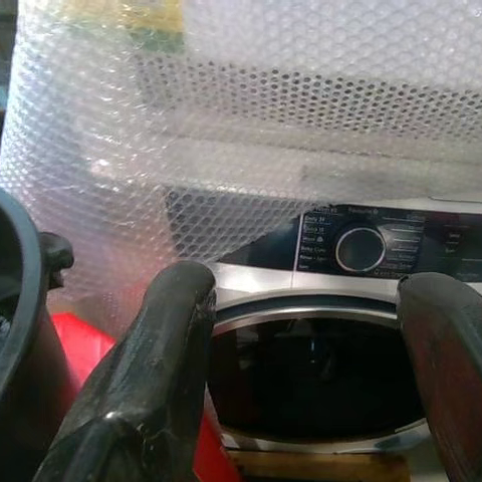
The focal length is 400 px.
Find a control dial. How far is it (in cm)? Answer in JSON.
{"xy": [360, 249], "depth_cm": 39.8}
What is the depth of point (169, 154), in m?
0.301
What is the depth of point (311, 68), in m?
0.264
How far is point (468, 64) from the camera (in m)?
0.253
